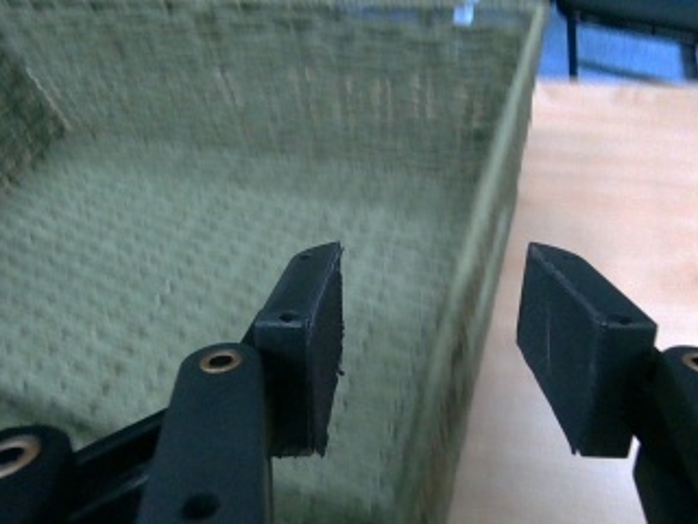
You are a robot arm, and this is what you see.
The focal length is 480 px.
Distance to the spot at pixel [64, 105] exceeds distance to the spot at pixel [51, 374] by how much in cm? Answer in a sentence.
Taking the spot at pixel [51, 374] as the reference, the spot at pixel [64, 105] is farther away by 10.9 centimetres.

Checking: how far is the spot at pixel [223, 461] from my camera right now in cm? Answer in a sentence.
The distance between the lens and the spot at pixel [223, 461] is 5.3 centimetres.

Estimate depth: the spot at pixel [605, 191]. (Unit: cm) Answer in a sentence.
The z-distance from the camera to the spot at pixel [605, 191] is 28.8 centimetres.

